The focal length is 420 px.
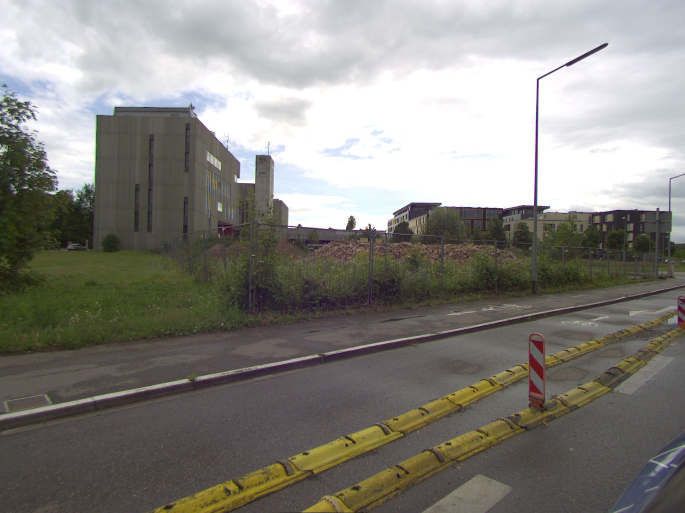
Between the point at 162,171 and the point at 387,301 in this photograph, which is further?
the point at 162,171

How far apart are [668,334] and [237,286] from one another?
28.7 feet

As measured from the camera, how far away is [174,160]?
73079mm

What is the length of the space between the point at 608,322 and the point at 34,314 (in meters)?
12.9

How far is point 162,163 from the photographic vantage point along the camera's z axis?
240ft

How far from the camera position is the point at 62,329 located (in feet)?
20.7

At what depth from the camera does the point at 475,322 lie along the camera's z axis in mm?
9717

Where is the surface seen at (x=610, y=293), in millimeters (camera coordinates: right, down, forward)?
(11695, 1541, 19224)

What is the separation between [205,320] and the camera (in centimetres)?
754

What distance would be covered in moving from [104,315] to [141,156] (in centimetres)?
7460

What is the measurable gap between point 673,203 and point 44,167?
147ft

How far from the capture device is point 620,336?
867 cm

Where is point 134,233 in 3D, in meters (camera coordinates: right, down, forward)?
(-36.67, -3.84, 72.93)

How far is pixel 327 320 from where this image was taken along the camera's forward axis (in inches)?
351

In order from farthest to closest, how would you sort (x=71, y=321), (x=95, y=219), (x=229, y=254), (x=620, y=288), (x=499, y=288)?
(x=95, y=219) > (x=620, y=288) > (x=499, y=288) > (x=229, y=254) > (x=71, y=321)

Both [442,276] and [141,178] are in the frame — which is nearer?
[442,276]

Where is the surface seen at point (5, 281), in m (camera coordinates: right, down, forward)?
(-9.13, 0.66, 11.06)

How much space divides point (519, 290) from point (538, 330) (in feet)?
26.6

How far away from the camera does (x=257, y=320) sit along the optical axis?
27.0 ft

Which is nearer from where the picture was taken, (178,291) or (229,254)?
(229,254)

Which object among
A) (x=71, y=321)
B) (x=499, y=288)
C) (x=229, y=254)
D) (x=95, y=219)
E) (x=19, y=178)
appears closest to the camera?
(x=71, y=321)

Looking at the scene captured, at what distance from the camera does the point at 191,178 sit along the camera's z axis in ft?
241

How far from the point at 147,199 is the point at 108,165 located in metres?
8.72
